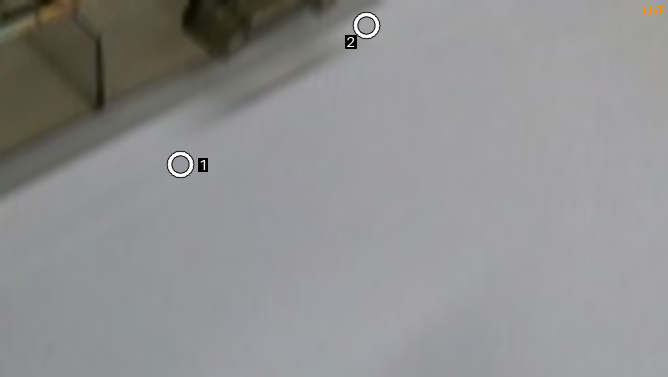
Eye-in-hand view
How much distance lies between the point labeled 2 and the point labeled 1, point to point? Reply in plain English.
The actual distance between the point labeled 2 and the point labeled 1 is close to 0.06 meters.
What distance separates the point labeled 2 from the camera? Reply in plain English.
As far as I can tell, the point labeled 2 is 0.20 meters from the camera.
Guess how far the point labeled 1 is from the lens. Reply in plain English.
From the viewpoint of this photo, the point labeled 1 is 0.16 meters away.
